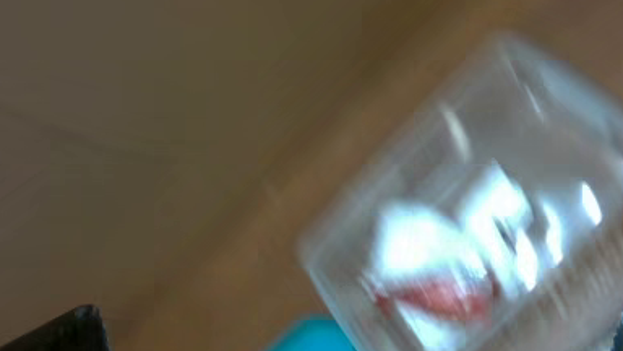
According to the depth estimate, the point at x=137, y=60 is 0.52 m from the camera.
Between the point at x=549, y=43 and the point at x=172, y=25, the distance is 0.42 m.
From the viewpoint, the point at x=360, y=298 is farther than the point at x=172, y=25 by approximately 0.10 m.
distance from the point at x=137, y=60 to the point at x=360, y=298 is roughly 0.35 m
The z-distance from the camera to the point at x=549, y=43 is 0.58 m.
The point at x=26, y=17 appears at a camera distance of 0.44 m.
